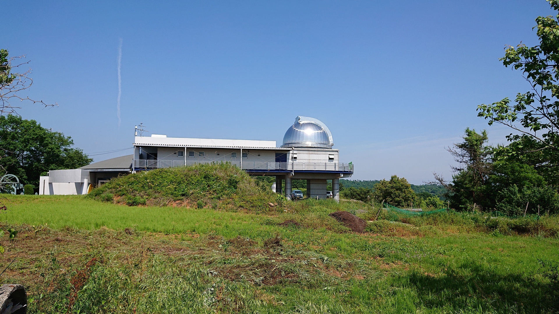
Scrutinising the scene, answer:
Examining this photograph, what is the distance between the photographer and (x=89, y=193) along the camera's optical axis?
2667 centimetres

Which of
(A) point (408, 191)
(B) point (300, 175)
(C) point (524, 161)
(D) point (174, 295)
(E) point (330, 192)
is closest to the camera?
(D) point (174, 295)

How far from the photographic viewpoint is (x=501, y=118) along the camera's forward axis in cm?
616

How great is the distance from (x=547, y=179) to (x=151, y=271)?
755 cm

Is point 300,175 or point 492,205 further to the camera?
point 300,175

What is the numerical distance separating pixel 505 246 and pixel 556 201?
34.0 feet

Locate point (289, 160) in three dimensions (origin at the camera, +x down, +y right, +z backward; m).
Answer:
(0.35, 1.03, -35.09)

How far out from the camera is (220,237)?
11461 millimetres

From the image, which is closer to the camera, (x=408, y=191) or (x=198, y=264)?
(x=198, y=264)

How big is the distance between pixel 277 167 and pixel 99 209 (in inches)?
749

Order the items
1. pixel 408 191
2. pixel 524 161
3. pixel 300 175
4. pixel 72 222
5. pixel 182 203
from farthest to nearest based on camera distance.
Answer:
pixel 408 191
pixel 300 175
pixel 182 203
pixel 72 222
pixel 524 161

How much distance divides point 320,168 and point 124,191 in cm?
1853

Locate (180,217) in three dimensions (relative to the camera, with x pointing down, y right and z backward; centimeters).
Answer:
(292, -483, -1617)

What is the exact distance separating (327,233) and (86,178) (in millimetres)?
32796

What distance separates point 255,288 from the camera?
654cm

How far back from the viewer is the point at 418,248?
36.2 ft

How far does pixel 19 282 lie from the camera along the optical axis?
5.86 meters

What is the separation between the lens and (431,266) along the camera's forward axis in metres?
8.69

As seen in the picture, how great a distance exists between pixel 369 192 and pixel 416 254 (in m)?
51.8

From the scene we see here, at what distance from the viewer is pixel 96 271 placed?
5.36 metres

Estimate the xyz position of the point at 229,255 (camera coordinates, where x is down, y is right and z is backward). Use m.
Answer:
(2.57, -1.30, -8.71)

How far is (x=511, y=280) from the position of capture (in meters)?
7.38

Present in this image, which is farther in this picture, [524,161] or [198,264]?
[198,264]
